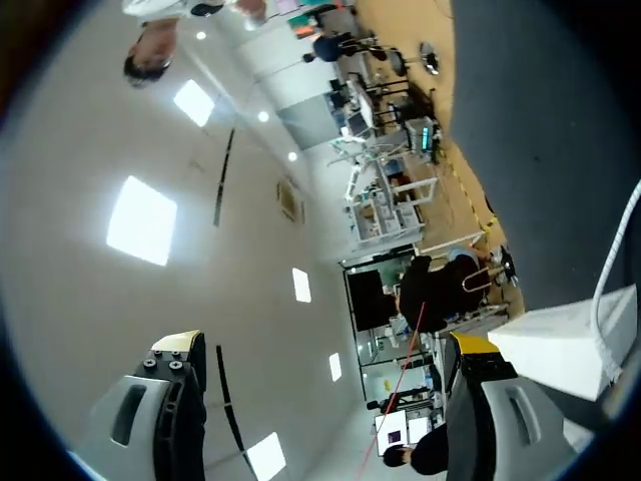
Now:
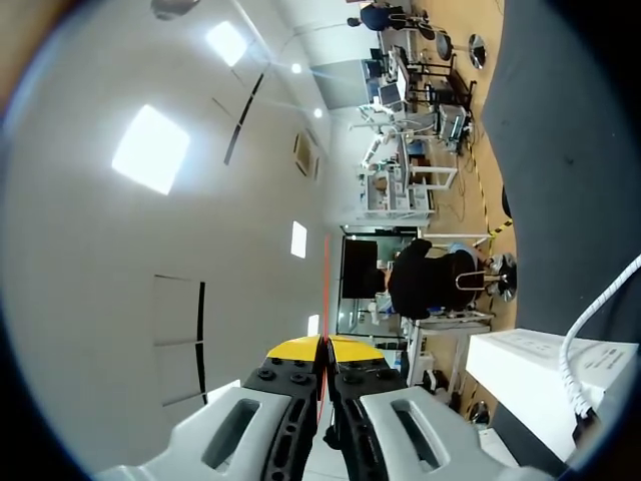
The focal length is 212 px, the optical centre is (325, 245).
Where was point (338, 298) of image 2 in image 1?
[352, 332]
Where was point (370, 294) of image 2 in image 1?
[383, 320]
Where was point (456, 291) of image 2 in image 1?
[465, 294]
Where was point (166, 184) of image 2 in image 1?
[163, 255]
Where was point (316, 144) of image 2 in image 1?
[298, 188]
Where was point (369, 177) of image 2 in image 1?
[354, 208]
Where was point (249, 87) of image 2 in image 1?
[223, 145]
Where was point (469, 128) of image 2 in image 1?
[438, 136]
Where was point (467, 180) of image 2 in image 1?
[448, 186]
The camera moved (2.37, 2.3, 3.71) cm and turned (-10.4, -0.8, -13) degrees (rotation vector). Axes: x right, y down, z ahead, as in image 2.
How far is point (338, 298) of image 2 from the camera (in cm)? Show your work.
In image 1: (352, 332)
Lens distortion: small
Without the rotation = (352, 332) rotated by (10.4, 0.8, 13) degrees = (338, 294)
Shift in y = 294 - 298 = -4 px, too small to triangulate
Depth by eye ≈ 608.0 cm
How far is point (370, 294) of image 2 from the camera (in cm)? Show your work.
In image 1: (383, 320)
Lens distortion: too large to triangulate
Depth by eye ≈ 210.7 cm
